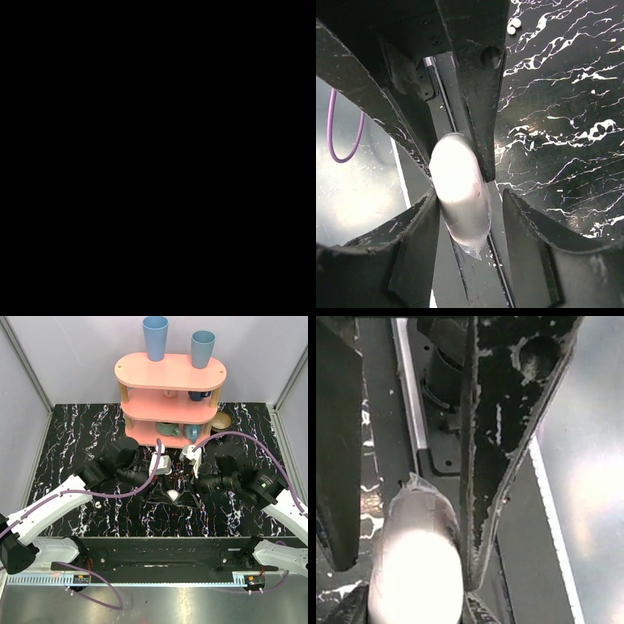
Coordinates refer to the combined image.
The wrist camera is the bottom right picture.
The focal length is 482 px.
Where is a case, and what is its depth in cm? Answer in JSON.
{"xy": [415, 588], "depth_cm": 11.5}
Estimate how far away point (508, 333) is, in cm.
7.9
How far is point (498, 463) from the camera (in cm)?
10.4
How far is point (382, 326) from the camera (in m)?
0.532
